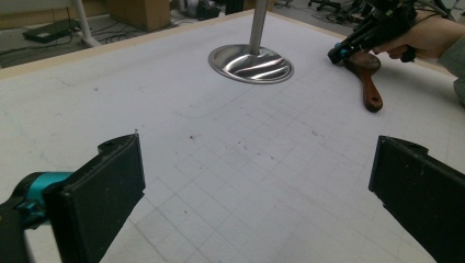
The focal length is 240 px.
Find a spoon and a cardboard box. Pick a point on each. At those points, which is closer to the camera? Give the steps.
Spoon: at (362, 63), depth ≈ 42.5 cm
Cardboard box: at (146, 13), depth ≈ 201.8 cm
Depths: 42.5 < 201.8
Answer: spoon
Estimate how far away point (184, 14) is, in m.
2.42
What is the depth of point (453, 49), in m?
0.38
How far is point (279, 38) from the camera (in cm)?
53.4
